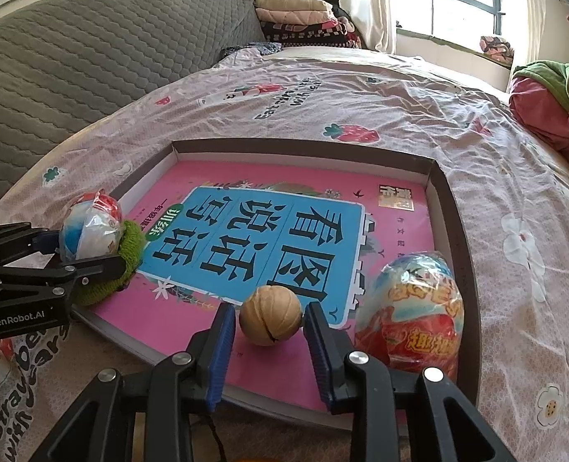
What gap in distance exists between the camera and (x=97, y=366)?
0.385 ft

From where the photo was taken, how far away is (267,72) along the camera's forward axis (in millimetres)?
604

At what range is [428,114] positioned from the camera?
37.8cm

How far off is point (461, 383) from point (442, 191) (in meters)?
0.15

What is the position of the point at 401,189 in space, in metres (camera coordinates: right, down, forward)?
(0.109, -0.039, 0.217)

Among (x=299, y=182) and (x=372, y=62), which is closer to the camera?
(x=299, y=182)

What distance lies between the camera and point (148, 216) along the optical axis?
225 mm

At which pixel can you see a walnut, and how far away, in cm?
(268, 321), 10.9 cm

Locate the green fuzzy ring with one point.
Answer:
(132, 245)

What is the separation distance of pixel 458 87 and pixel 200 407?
85.4cm

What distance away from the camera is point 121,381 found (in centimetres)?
5.6

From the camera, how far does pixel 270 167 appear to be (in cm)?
26.2

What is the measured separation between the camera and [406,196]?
0.21m

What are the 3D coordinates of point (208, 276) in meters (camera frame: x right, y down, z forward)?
(-0.051, 0.031, 0.166)

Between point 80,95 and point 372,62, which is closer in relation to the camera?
point 80,95

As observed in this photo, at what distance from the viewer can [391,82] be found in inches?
18.66

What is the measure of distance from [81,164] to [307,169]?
39.4 cm

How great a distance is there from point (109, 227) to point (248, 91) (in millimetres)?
442

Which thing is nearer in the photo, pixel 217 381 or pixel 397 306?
pixel 217 381
